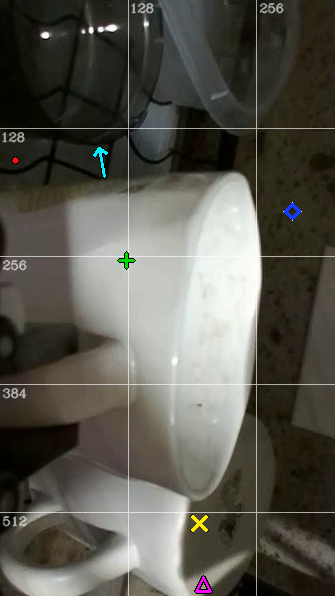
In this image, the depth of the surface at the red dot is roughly 31.5 cm.
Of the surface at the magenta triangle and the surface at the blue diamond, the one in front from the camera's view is the surface at the magenta triangle.
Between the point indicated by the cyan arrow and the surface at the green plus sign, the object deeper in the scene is the point indicated by the cyan arrow.
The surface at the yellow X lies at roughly 31.1 cm from the camera.
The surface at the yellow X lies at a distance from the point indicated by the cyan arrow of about 20.7 cm.
